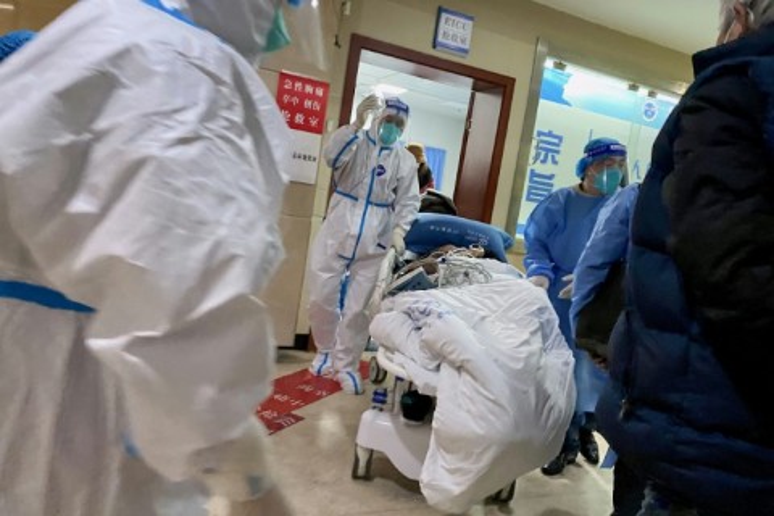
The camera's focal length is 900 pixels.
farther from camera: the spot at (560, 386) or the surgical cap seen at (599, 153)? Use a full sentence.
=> Of the spot at (560, 386) and the surgical cap seen at (599, 153), the one sitting further away is the surgical cap seen at (599, 153).
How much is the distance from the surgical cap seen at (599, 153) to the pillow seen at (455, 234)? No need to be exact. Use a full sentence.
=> The straight-line distance between the surgical cap seen at (599, 153) and the pillow seen at (455, 234) is 83 centimeters.
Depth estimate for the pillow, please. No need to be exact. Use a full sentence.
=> The distance from the camera to the pillow is 467 centimeters.
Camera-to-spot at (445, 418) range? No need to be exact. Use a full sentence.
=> The spot at (445, 418) lies at roughly 349 centimeters from the camera.
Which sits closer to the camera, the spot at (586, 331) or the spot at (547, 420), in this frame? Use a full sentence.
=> In the comparison between the spot at (586, 331) and the spot at (547, 420), the closer to the camera is the spot at (586, 331).
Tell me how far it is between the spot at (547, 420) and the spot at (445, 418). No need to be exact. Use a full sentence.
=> The segment joining the spot at (547, 420) and the spot at (445, 418) has a length of 44 centimeters.
